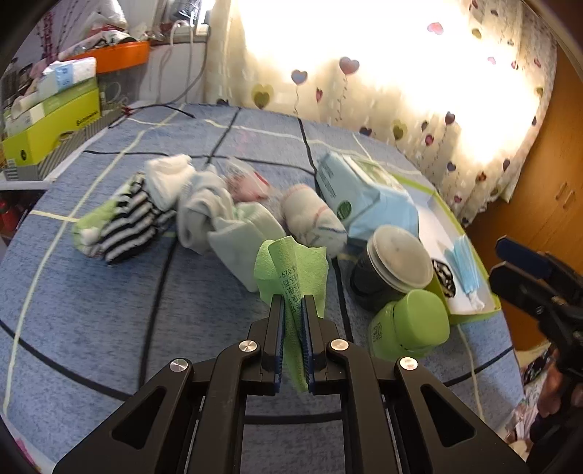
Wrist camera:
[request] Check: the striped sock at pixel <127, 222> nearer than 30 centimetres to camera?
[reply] yes
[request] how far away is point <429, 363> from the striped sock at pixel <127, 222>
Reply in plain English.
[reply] The real-world distance between the striped sock at pixel <127, 222> and point <429, 363> is approximately 31.0 centimetres.
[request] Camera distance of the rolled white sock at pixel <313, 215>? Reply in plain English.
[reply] The distance from the camera to the rolled white sock at pixel <313, 215> is 20.7 centimetres.
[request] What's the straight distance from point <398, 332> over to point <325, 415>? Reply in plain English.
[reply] As the crow flies, point <398, 332> to point <325, 415> is 8.2 centimetres.
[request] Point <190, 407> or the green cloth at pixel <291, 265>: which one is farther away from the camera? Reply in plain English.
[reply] Depth comparison of point <190, 407> and the green cloth at pixel <291, 265>: the farther is the green cloth at pixel <291, 265>.
